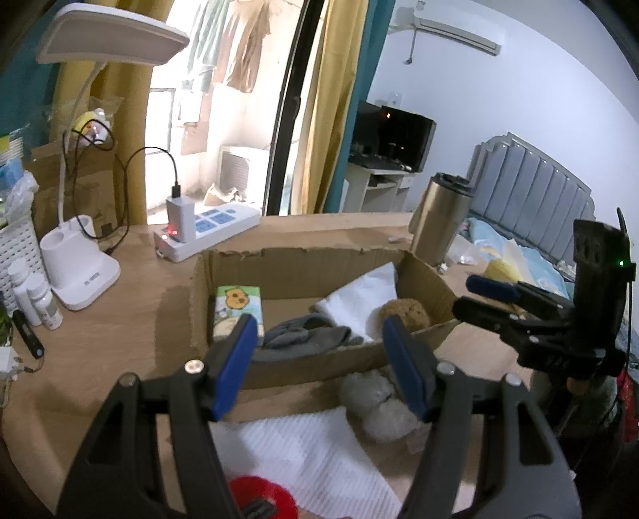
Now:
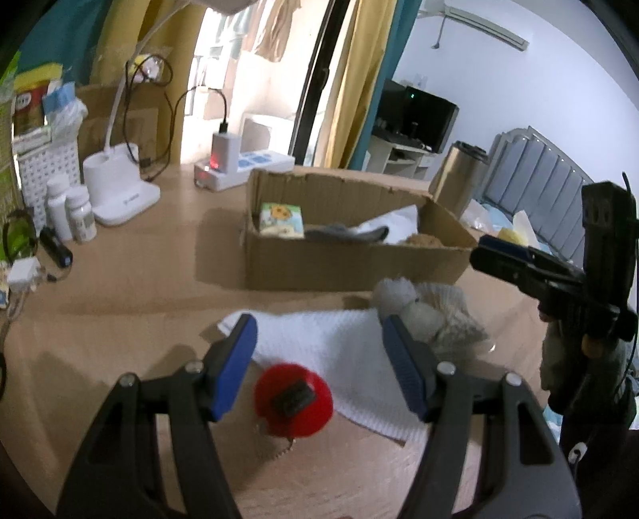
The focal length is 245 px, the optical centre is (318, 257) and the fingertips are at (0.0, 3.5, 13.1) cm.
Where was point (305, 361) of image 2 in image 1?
[268, 471]
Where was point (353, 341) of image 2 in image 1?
[318, 446]
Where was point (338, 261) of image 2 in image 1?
[296, 367]
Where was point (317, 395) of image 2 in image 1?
[279, 508]
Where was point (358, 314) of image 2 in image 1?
[323, 417]
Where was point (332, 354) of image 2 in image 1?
[296, 462]
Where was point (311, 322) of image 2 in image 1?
[272, 431]
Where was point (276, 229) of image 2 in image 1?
[231, 322]
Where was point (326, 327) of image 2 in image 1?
[288, 435]
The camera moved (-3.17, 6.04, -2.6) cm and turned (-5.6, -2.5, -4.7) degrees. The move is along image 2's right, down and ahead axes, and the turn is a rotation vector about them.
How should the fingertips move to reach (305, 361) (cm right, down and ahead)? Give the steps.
In image 1: (268, 471)
Lens distortion: too large to triangulate
Estimated depth ≈ 16.2 cm
Right of the camera ≈ -0.9 cm
Down from the camera ≈ 7.3 cm
Offset = (right, down, depth) - fingertips = (-0.9, 7.3, 16.2) - (0.0, 3.5, 13.1) = (-0.9, 3.8, 3.1) cm
Between the fingers? no
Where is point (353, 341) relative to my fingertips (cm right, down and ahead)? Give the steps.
In image 1: (318, 446)
Lens distortion: too large to triangulate
Estimated depth ≈ 18.1 cm
Right of the camera ≈ 2.7 cm
Down from the camera ≈ 6.5 cm
Offset = (right, down, depth) - fingertips = (2.7, 6.5, 18.1) - (0.0, 3.5, 13.1) = (2.7, 3.0, 5.0) cm
Between the fingers? no
